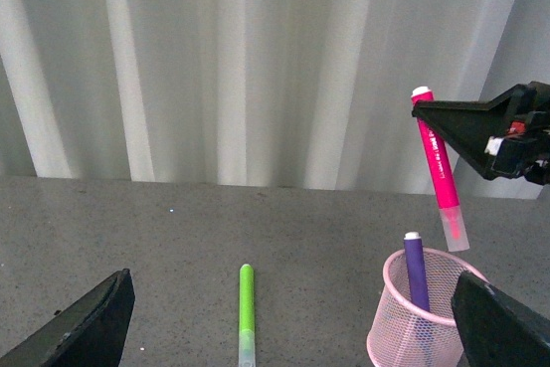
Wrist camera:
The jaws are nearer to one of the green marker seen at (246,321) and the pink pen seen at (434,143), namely the pink pen.
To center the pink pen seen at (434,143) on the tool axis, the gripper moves 0.13 m to the right and 0.04 m down.
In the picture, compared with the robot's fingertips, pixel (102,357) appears lower.
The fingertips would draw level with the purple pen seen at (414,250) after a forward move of 0.21 m.
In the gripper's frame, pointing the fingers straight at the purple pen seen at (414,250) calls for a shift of 0.13 m to the right and 0.14 m down.
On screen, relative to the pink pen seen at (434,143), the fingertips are lower.
